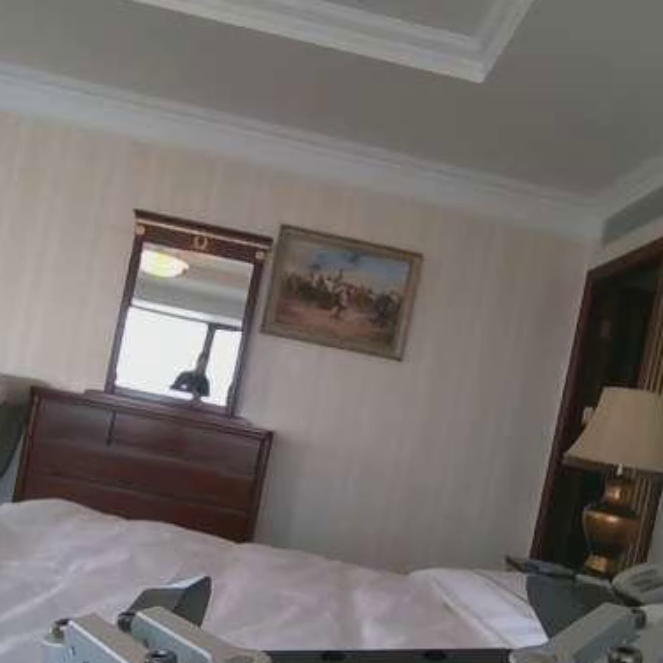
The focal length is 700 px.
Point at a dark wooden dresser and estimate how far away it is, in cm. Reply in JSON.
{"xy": [115, 455], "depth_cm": 317.7}
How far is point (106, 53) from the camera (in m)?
3.124
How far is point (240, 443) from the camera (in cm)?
321.6
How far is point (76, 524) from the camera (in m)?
1.607
